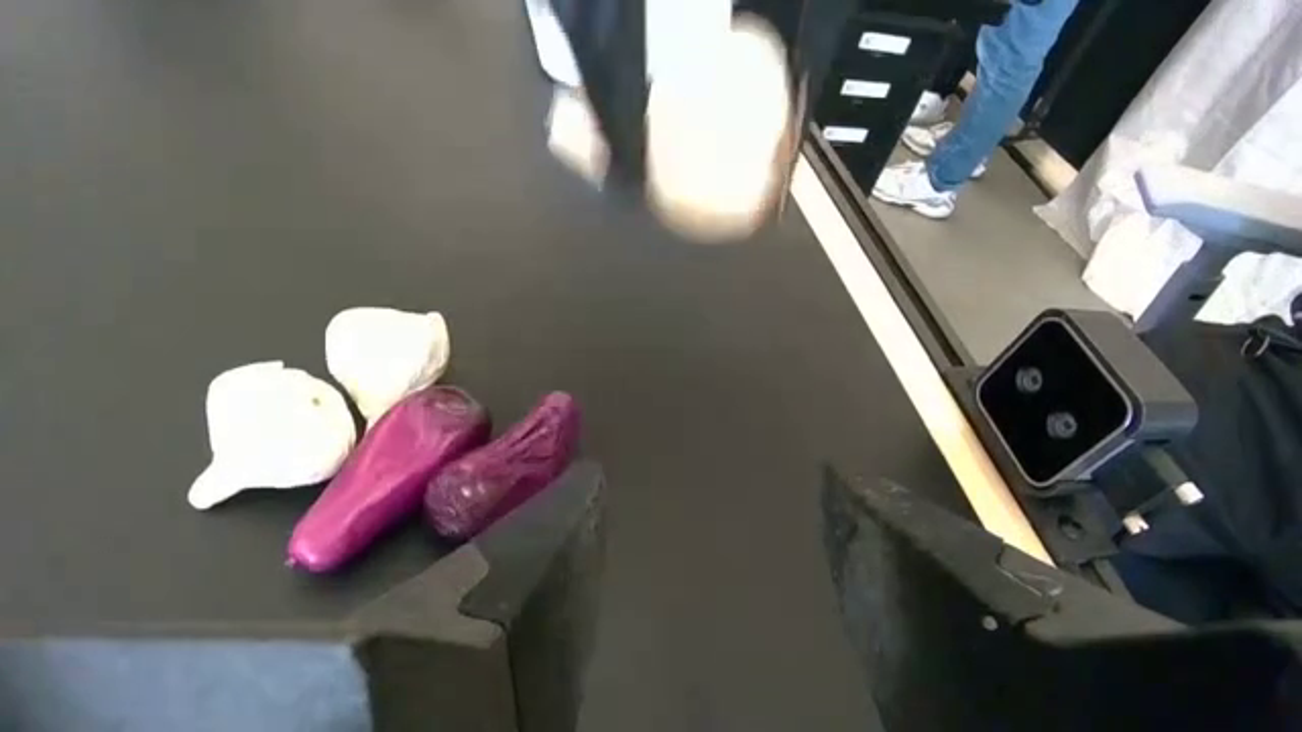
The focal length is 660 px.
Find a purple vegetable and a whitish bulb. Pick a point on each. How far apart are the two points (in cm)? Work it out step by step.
Purple vegetable: at (432, 428), depth: about 16.6 cm
Whitish bulb: at (281, 434), depth: about 15.7 cm
Gap across the image: about 3.3 cm
Depth gap = 16.6 - 15.7 = 0.9 cm
Distance = sqrt(gap across the image^2 + depth gap^2) = sqrt(3.3^2 + 0.9^2) = 3.4 cm
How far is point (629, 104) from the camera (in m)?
0.148
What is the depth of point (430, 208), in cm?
25.9
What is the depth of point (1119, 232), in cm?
166.0
